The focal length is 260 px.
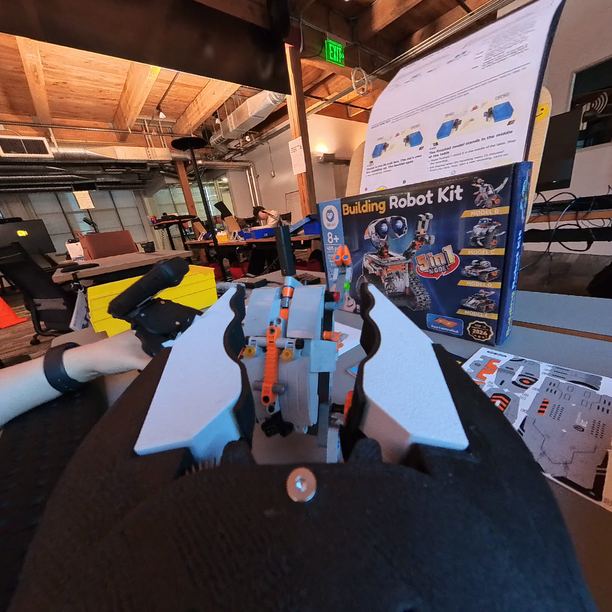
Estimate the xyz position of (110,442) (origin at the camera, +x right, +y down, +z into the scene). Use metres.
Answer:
(-0.047, 0.033, 0.061)

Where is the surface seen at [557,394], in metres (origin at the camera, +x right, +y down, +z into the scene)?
(0.251, 0.088, 0.256)

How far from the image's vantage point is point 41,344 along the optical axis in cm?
272.5

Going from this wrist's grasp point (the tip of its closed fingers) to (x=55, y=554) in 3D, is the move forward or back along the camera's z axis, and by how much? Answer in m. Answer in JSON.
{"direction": "back", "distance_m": 0.108}

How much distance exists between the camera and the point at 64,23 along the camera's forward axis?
80.90 inches

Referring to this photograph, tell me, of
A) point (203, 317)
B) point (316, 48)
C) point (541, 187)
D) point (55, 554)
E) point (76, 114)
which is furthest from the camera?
point (76, 114)

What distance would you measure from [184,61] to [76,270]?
7.579 ft

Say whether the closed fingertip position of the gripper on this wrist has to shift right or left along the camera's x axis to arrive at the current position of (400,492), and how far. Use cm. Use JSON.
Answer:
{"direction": "right", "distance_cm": 2.0}

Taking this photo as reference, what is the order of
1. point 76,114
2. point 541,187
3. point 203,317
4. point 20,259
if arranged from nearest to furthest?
point 203,317
point 541,187
point 20,259
point 76,114

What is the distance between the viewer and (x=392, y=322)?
0.100m

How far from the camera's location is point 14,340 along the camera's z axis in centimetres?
300.3

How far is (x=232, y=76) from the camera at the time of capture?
2.780 m

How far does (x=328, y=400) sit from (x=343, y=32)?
5311 mm

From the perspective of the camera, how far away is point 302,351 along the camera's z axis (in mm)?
188

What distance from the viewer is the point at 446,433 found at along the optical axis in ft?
0.206

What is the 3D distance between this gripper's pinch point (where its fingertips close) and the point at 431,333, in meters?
0.332

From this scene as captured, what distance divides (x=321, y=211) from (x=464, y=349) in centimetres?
34.6

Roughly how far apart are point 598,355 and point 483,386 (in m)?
0.157

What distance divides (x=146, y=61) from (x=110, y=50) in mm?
255

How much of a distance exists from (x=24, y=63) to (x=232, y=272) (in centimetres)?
349.5

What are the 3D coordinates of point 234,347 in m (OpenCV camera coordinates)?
(-0.028, 0.017, 0.102)

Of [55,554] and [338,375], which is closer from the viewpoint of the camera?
[55,554]

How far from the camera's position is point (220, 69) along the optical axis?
2.688 m

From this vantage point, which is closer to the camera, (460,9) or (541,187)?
(541,187)

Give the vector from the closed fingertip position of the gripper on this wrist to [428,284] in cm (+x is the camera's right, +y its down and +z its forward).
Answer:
(18.7, -2.0, 23.5)

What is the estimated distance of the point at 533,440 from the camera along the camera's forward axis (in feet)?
0.704

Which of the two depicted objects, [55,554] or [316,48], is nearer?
[55,554]
